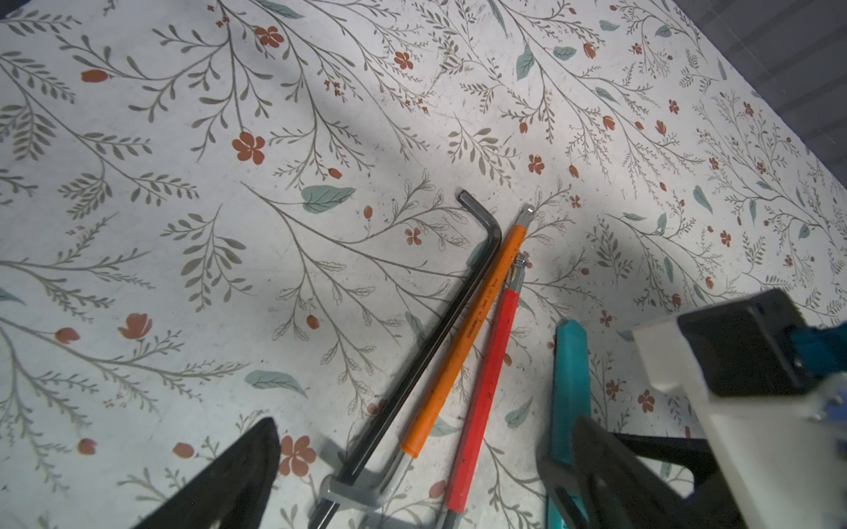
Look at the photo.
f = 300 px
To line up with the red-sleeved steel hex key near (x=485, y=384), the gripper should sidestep right.
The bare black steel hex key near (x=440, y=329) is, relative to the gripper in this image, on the right.
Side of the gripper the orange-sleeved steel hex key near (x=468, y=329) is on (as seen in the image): right
